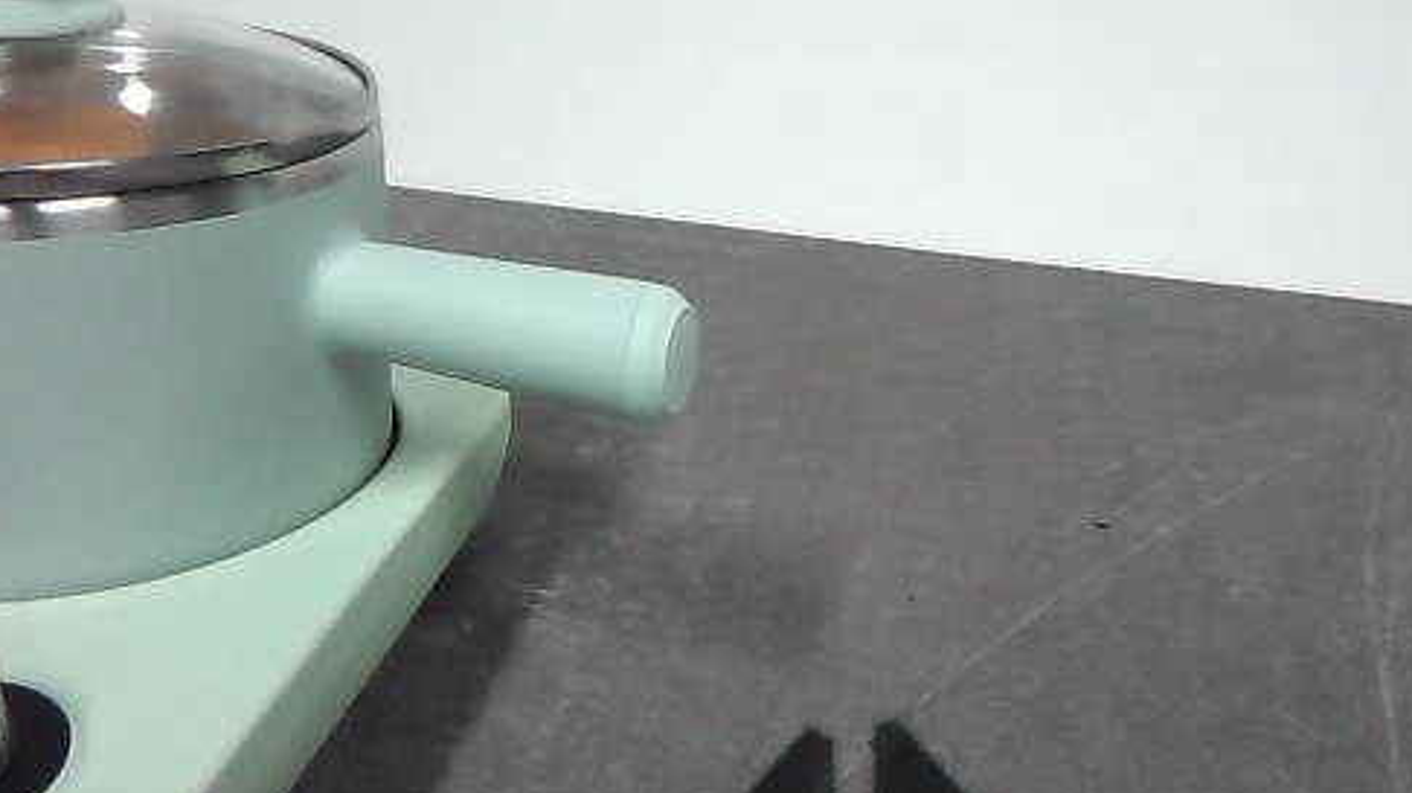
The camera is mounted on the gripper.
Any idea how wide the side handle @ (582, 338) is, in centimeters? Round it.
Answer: Looks like 3 cm.
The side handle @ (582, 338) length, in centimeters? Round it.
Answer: Roughly 9 cm.
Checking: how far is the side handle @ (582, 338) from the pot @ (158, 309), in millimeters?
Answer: About 84 mm.
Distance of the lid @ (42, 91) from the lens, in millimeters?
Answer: Roughly 271 mm from the viewpoint.
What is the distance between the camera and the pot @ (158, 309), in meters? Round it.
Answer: It's about 0.27 m away.
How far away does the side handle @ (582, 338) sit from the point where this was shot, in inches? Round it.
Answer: It's 11 in away.
